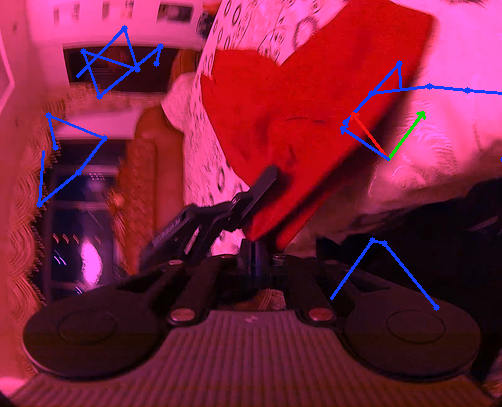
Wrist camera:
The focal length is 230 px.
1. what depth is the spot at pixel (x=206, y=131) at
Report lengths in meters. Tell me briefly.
The spot at pixel (x=206, y=131) sits about 0.64 m away.
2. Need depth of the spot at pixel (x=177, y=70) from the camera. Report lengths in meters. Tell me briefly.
It's roughly 1.54 m from the lens.
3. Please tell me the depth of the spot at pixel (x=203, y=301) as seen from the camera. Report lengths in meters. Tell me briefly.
Approximately 0.06 m.
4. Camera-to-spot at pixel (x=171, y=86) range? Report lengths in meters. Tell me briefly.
Roughly 1.62 m from the viewpoint.
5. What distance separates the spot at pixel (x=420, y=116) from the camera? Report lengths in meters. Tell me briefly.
Somewhere near 0.10 m.
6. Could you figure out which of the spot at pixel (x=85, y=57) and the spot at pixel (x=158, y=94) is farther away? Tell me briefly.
Looks like the spot at pixel (x=158, y=94).
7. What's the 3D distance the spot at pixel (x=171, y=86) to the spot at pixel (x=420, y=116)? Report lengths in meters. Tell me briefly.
It's about 1.85 m.
